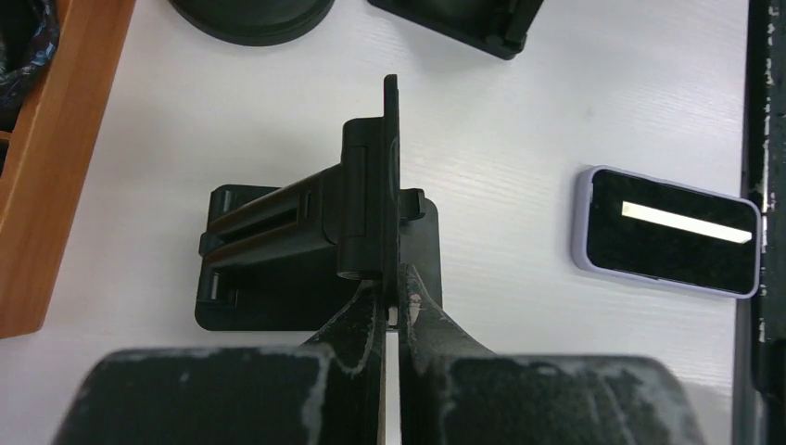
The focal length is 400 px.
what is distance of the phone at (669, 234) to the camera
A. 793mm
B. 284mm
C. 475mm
B.

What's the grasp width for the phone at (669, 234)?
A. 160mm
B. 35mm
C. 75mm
C.

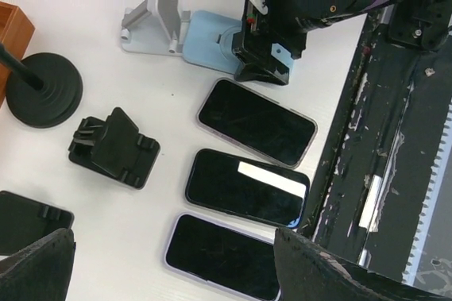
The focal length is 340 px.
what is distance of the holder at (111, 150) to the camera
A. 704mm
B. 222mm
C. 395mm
C.

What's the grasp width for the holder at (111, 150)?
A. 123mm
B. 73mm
B.

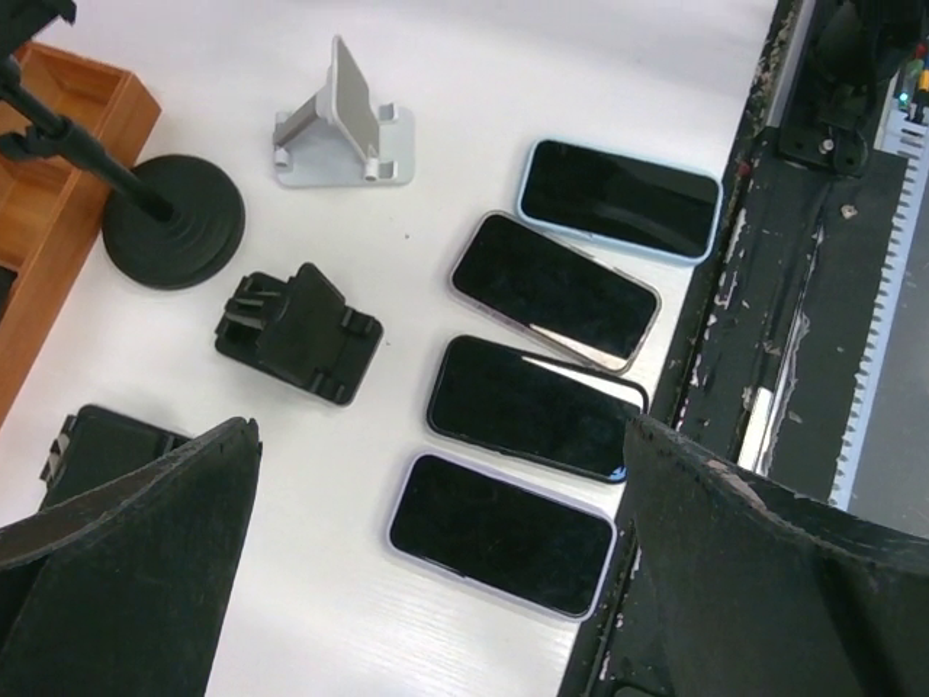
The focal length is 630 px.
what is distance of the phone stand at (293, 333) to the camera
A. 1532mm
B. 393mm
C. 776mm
B.

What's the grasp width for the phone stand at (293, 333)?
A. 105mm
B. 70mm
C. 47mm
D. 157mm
B.

